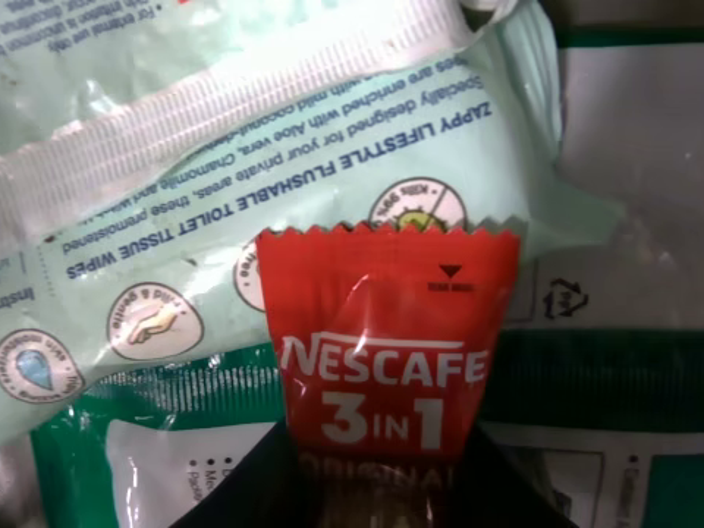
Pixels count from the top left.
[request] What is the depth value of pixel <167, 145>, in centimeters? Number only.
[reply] 6.3
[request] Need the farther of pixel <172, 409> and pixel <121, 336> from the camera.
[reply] pixel <172, 409>
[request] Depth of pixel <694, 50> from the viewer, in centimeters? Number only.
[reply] 7.8
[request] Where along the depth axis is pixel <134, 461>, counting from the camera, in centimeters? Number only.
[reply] 10.0
